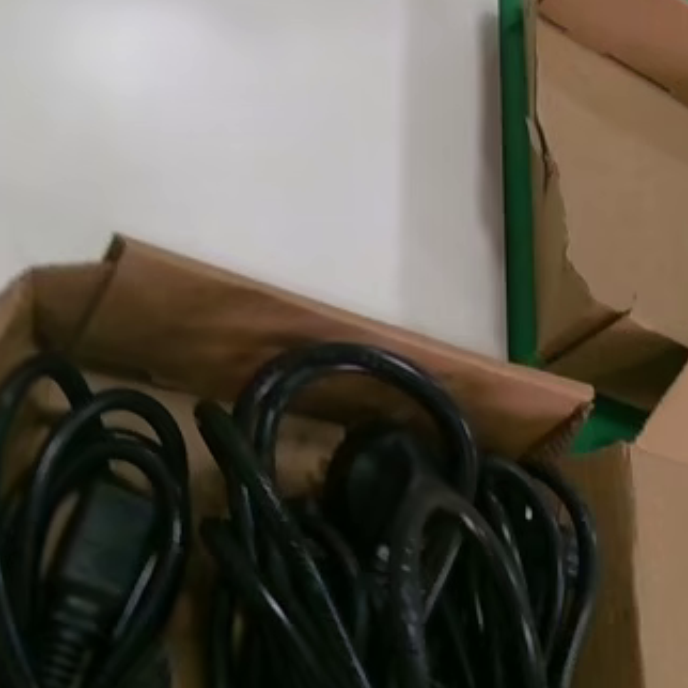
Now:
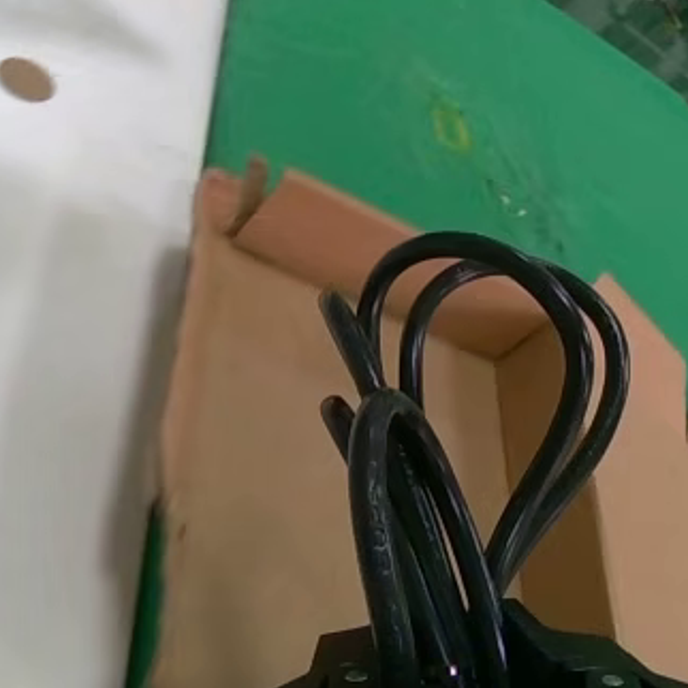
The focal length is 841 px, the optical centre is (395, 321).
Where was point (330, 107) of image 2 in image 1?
out of view
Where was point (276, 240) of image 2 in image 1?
[572, 8]
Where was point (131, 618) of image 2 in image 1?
[504, 260]
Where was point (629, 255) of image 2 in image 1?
out of view
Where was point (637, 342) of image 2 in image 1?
out of view
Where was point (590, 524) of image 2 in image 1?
out of view
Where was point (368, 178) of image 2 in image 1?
out of view
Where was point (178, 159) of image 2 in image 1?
out of view
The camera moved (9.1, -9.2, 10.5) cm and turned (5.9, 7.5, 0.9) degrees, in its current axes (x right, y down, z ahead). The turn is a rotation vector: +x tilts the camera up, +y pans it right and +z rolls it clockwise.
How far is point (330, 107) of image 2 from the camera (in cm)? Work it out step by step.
Same point in image 1: out of view, so can't triangulate
Estimated depth ≈ 52.2 cm
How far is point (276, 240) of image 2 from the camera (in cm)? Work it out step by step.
Same point in image 1: (572, 8)
Lens distortion: small
Corrected for the turn = (572, 8) rotated by (-5.9, -7.5, -0.9) degrees = (452, 106)
Shift in x = 452 - 276 = 176 px
Pixels from centre = 452 - 395 = 57 px
Depth = (focal length · move right - pixels from centre · move ahead) / shift = (841 · 9.1 - 57 · 10.5) / 176 = (7653.1 - 598.5) / 176 = 7054.6 / 176 = 40.1 cm
